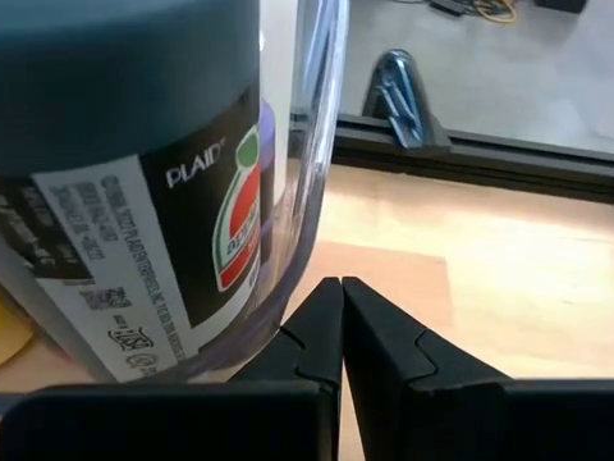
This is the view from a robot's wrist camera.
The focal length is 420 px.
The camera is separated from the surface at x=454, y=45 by 200cm.
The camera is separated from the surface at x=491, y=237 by 20cm.
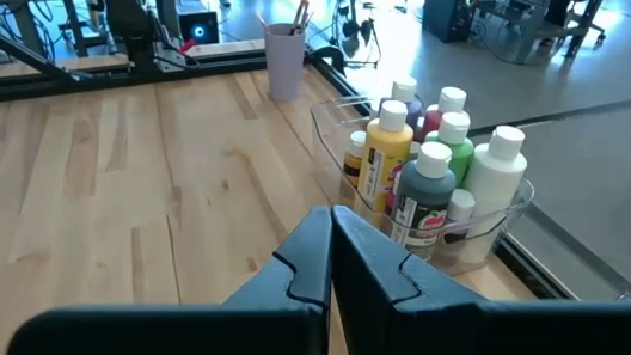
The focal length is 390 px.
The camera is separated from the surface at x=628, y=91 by 278cm.
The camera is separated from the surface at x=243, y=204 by 51cm.
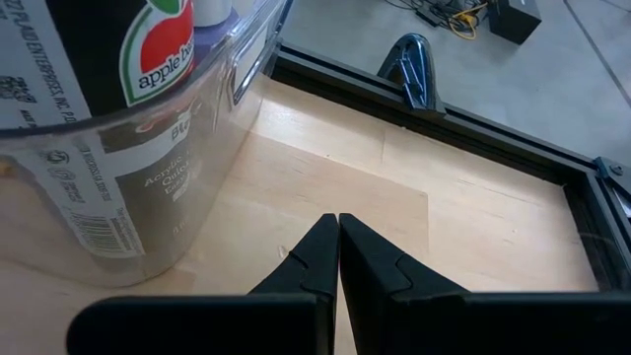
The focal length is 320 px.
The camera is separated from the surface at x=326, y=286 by 6cm.
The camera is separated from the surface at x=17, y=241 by 13cm.
